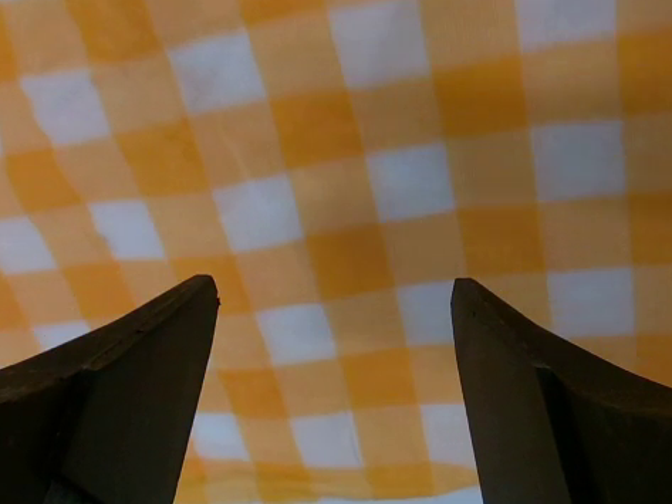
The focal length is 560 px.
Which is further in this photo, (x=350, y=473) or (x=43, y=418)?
(x=350, y=473)

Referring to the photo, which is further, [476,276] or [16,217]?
[16,217]

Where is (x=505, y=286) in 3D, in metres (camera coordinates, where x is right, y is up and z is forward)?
(0.059, -0.012, 0.195)

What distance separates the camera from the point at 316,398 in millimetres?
232

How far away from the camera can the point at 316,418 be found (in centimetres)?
23.7

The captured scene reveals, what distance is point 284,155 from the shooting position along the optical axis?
19.0cm

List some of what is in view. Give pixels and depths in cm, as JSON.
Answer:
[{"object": "cloth", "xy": [355, 95], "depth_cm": 17.7}]

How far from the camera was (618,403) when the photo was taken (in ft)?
0.220

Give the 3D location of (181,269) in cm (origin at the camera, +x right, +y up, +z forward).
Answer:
(-6.0, -0.6, 21.9)

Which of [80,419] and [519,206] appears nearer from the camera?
[80,419]

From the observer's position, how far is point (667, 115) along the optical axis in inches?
6.32

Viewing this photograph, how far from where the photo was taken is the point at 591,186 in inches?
6.85

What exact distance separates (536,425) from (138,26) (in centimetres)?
17.0

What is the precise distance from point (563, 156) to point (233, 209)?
0.114 metres

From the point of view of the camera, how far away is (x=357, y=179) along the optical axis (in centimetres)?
18.9

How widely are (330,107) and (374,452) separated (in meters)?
0.144

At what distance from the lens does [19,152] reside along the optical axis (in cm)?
21.3

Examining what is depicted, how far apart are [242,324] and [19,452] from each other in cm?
15.8
